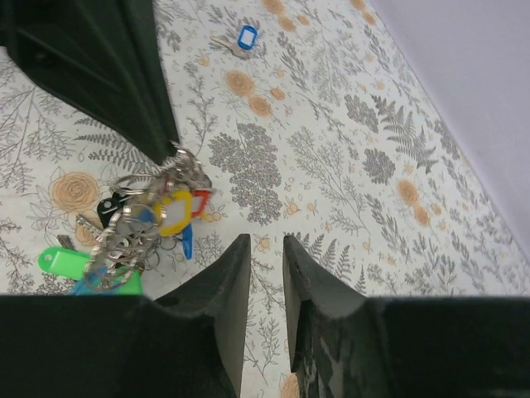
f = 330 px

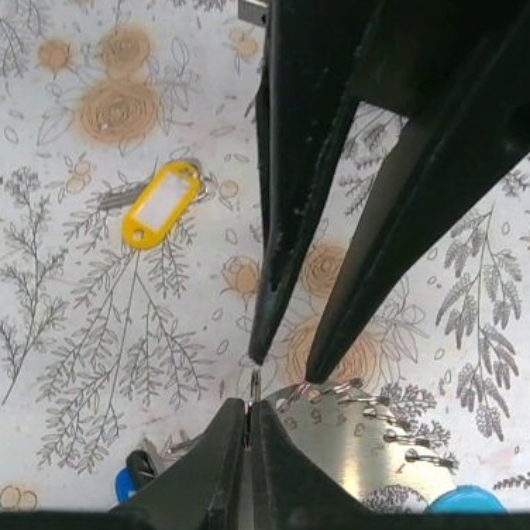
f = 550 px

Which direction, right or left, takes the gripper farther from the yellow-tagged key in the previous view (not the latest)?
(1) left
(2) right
2

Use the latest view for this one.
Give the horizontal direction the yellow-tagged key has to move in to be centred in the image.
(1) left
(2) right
2

